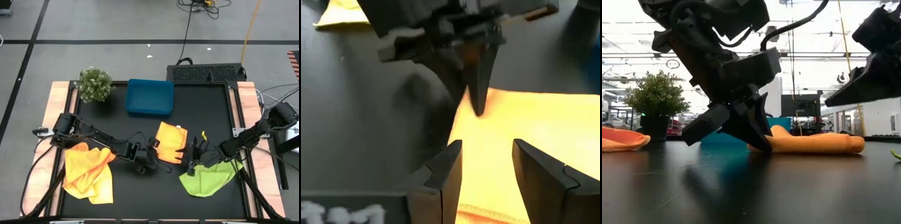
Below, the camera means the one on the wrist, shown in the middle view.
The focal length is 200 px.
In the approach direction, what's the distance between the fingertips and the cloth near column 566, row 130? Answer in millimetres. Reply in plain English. Projected onto the approach axis, the distance from the fingertips to the cloth near column 566, row 130 comes to 86 millimetres.
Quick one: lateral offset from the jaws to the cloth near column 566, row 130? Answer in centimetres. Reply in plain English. The horizontal offset in the image from the tool tip to the cloth near column 566, row 130 is 8.8 centimetres right.
